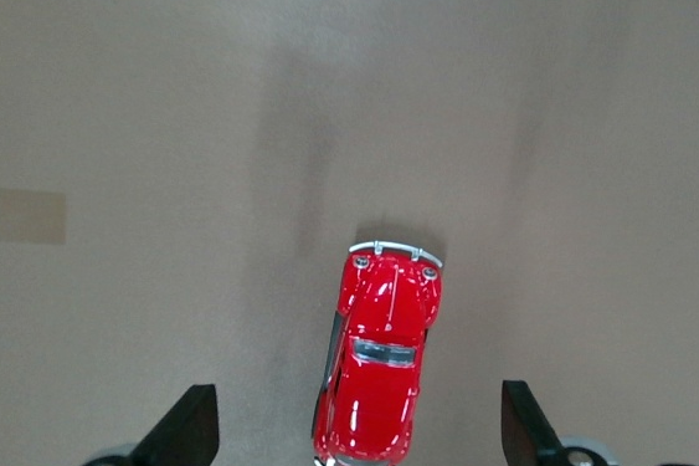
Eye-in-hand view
my fingertips and the red beetle toy seen at (375, 377): how far apart? Roughly is fine.
=> 0.03 m.
